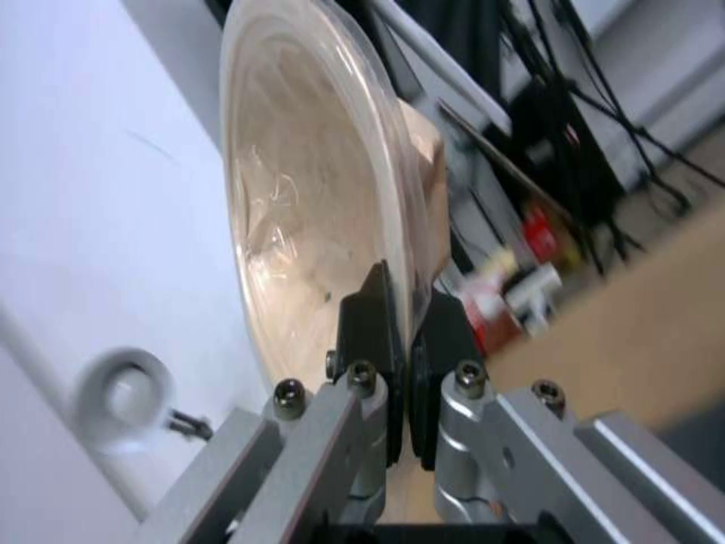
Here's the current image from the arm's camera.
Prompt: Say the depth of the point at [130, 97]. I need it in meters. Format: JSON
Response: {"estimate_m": 0.720}

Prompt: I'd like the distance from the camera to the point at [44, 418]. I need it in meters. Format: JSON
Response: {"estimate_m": 1.019}

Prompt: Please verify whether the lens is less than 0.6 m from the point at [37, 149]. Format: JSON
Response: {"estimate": false}

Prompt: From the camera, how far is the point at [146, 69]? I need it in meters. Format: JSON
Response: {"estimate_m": 0.689}

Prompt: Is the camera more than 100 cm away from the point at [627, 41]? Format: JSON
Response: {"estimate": true}

